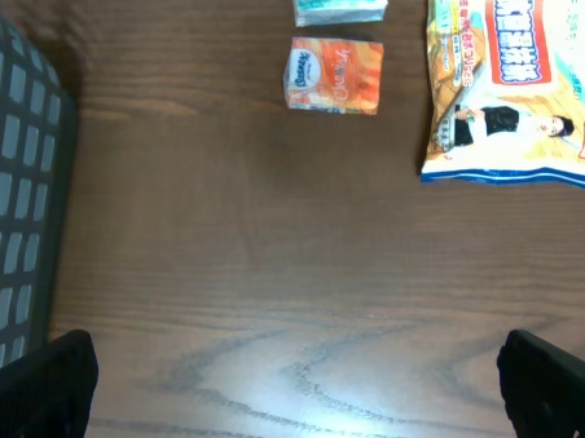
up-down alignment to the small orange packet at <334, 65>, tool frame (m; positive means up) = +0.03
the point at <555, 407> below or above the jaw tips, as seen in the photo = below
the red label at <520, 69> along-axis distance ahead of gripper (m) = 0.25
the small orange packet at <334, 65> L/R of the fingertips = right
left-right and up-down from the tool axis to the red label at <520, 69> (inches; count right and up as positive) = (+7, +1)
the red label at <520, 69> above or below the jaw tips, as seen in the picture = above
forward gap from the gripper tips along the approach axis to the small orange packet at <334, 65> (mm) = 273
